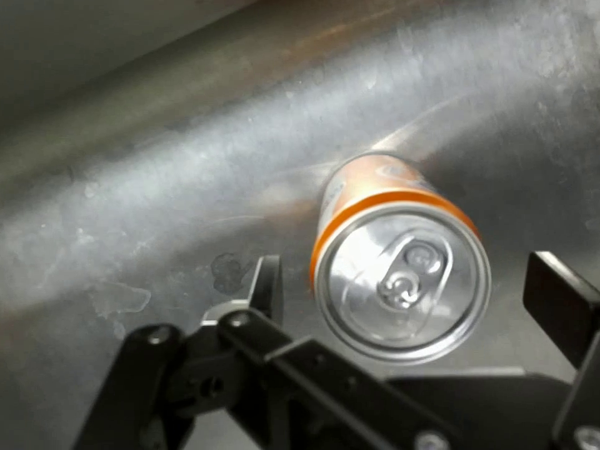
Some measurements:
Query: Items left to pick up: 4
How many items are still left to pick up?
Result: 4 items
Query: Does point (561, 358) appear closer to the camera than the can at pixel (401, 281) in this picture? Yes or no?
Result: no
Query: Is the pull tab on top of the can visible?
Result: Yes, the pull tab can be seen on the can's lid.
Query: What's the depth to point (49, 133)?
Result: 231 mm
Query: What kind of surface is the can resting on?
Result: It is resting on a shiny, scuffed grey metal surface.
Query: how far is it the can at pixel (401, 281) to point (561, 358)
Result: 156 mm
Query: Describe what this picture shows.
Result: An orange and silver drink can stands between the black fingers of a gripper, on a scuffed metal surface.
